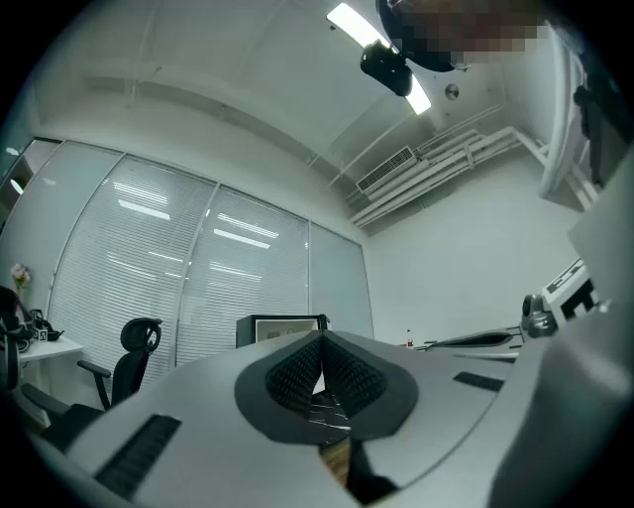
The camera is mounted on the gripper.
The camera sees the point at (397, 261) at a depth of 2.1m.
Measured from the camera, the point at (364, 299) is 2.1m away.
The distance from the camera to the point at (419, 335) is 1.5m.
